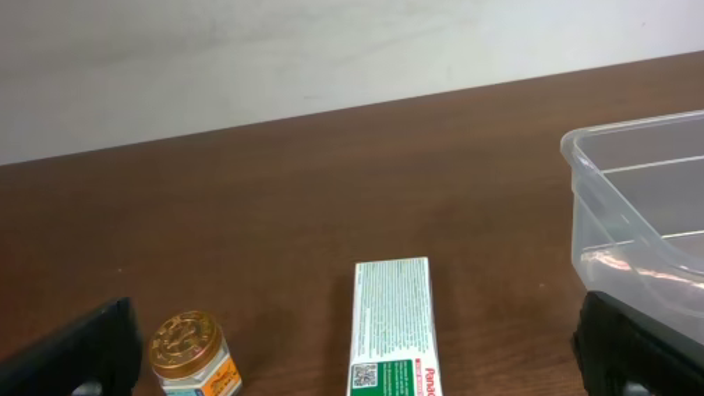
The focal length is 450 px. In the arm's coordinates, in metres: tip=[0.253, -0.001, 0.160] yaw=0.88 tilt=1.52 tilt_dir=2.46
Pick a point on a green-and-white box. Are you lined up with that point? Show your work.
Green-and-white box: at (393, 364)
Going straight down, the gripper lands: below the image
Offset right in the image ≈ -0.003 m
Offset up in the image ≈ 0.091 m
Image right, in the arm's axes = (cos(yaw), sin(yaw)) = (cos(0.88), sin(0.88)) = (0.637, 0.771)
Image up, in the arm's axes = (-sin(yaw), cos(yaw)) = (-0.771, 0.637)
Move = offset right * image right + offset up * image up = -0.003 * (0.637, 0.771) + 0.091 * (-0.771, 0.637) = (-0.072, 0.056) m
Target = tip + move = (0.253, -0.001) + (-0.072, 0.056) = (0.181, 0.055) m
Distance to move = sqrt((-0.072)^2 + 0.056^2) = 0.091 m
Lined up (within 0.02 m)? 0.091 >= 0.02, so no
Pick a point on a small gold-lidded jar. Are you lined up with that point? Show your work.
Small gold-lidded jar: at (191, 361)
Going straight down, the gripper lands: below the image
Offset right in the image ≈ -0.107 m
Offset up in the image ≈ 0.088 m
Image right, in the arm's axes = (cos(yaw), sin(yaw)) = (cos(0.88), sin(0.88)) = (0.637, 0.771)
Image up, in the arm's axes = (-sin(yaw), cos(yaw)) = (-0.771, 0.637)
Move = offset right * image right + offset up * image up = -0.107 * (0.637, 0.771) + 0.088 * (-0.771, 0.637) = (-0.136, -0.026) m
Target = tip + move = (0.253, -0.001) + (-0.136, -0.026) = (0.117, -0.027) m
Distance to move = sqrt((-0.136)^2 + (-0.026)^2) = 0.138 m
Lined up (within 0.02 m)? 0.138 >= 0.02, so no
